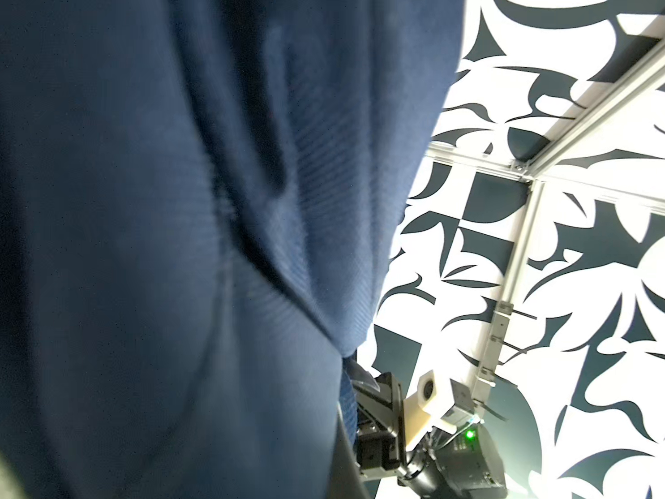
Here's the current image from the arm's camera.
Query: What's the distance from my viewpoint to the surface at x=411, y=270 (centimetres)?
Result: ~85.7 centimetres
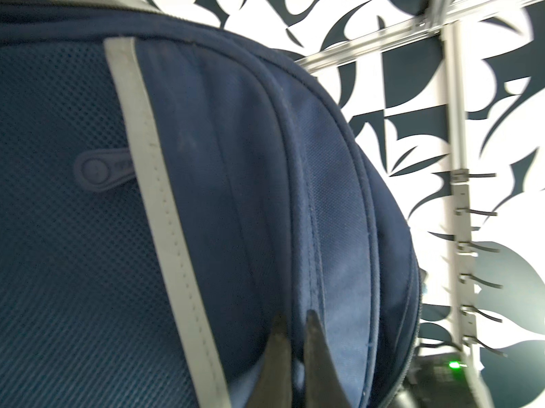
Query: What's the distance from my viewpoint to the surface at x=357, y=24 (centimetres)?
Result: ~49.4 centimetres
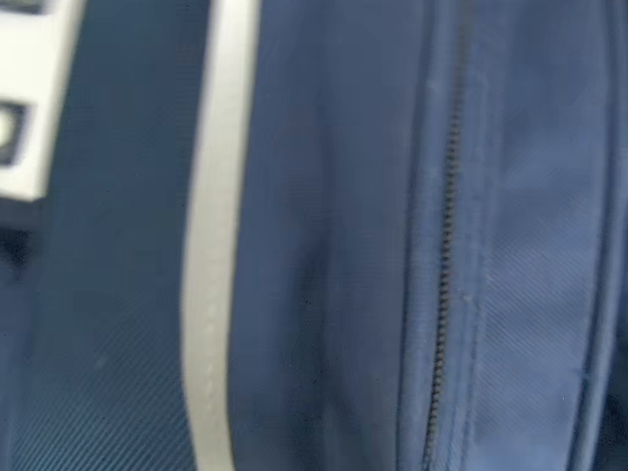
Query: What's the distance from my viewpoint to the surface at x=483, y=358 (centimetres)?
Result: ~9.5 centimetres
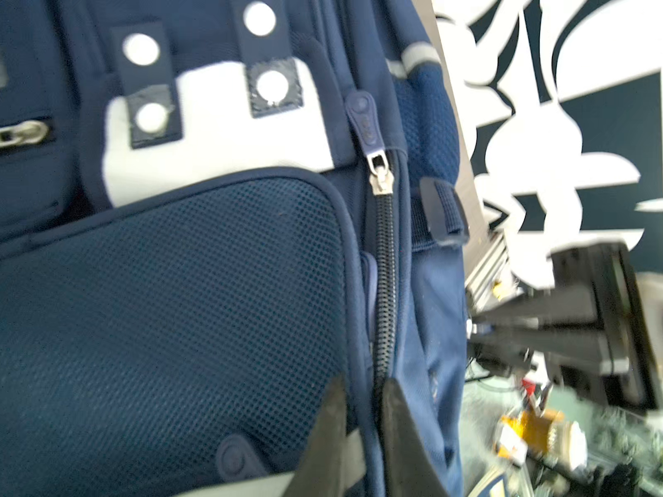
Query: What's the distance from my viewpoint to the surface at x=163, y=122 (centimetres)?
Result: ~11.5 centimetres
